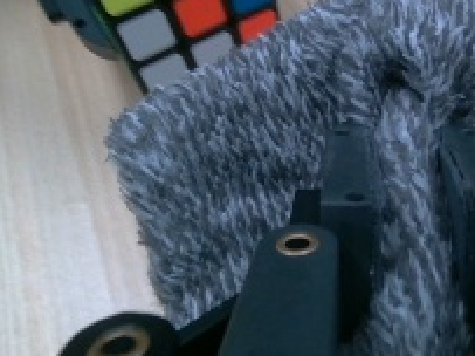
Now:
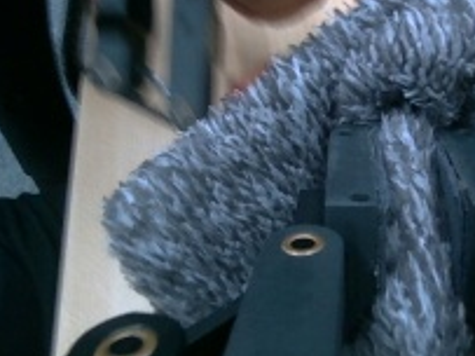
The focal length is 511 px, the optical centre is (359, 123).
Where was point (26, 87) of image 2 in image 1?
out of view
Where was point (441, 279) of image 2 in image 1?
moved
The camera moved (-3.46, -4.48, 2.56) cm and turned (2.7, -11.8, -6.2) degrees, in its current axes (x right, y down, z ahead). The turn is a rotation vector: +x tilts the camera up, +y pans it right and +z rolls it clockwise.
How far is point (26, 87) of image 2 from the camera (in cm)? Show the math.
In image 1: out of view, so can't triangulate
Estimated depth ≈ 40.2 cm
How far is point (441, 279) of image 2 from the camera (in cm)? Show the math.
In image 1: it moved, so can't triangulate
Estimated depth ≈ 7.8 cm
